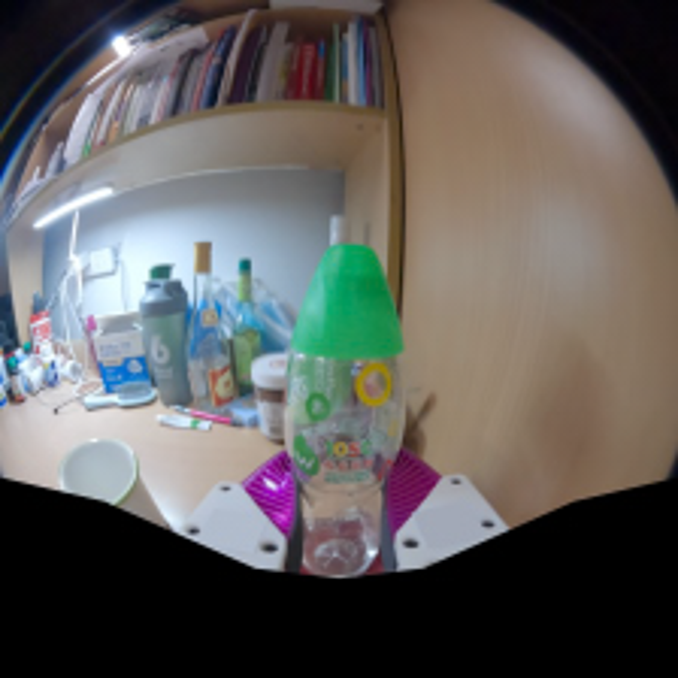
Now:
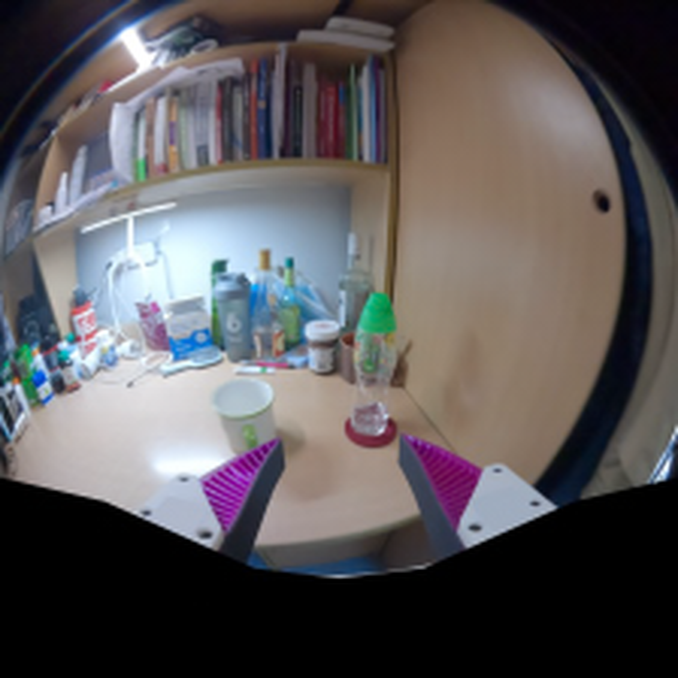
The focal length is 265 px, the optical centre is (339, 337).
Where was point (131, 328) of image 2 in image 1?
[81, 346]
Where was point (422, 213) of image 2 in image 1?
[445, 153]
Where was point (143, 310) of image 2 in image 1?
[83, 325]
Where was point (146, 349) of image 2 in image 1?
[89, 373]
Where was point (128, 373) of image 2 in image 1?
[61, 398]
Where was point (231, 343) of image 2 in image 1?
[160, 379]
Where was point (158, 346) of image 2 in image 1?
[97, 372]
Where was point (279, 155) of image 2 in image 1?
[225, 103]
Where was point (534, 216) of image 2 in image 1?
out of view
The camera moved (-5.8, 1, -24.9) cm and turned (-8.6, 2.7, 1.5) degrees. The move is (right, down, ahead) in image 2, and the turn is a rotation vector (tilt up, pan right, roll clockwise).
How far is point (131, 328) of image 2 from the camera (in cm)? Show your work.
Match in image 1: (81, 346)
Lens distortion: too large to triangulate
Depth by eye ≈ 64.4 cm
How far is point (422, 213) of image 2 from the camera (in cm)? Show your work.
Match in image 1: (445, 153)
Lens distortion: too large to triangulate
Depth by eye ≈ 42.3 cm
